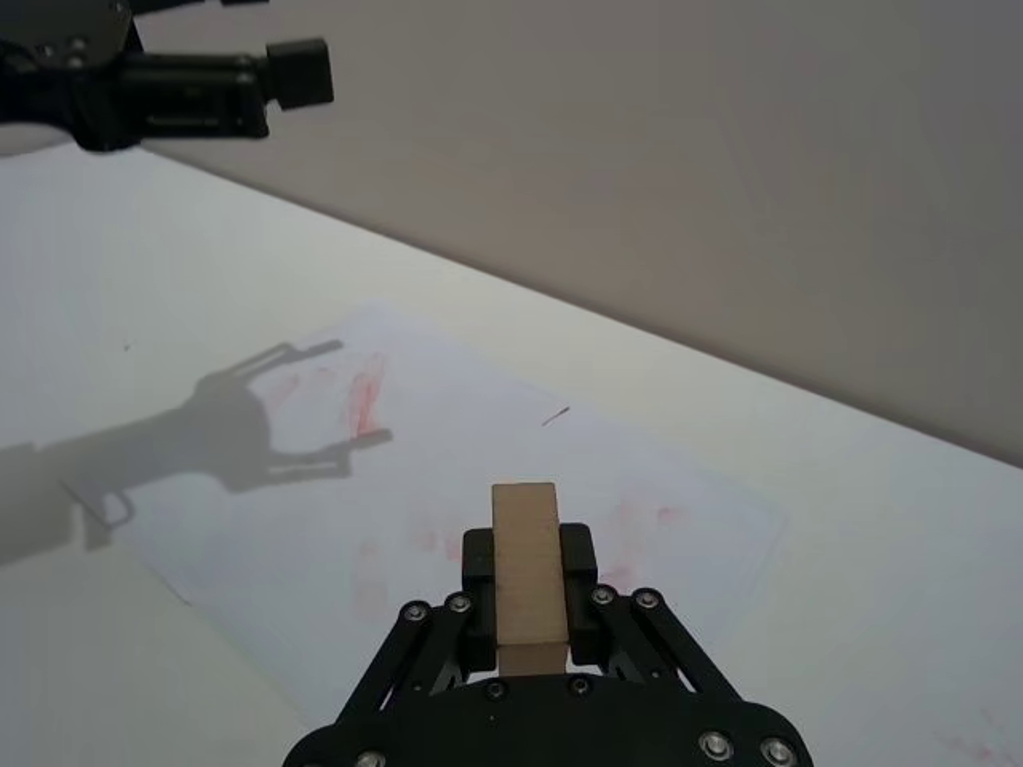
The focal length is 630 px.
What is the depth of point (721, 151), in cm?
36.4
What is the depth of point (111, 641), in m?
0.259
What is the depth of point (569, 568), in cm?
15.3
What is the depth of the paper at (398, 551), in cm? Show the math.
Real size ~ 20.8 cm
Endpoints: (307, 723), (496, 370)
Size in the image = sqrt((496 - 307)**2 + (723 - 370)**2) = 400 px
Depth = focal length * real size / size in the image = 630 * 20.8 / 400 = 32.8 cm
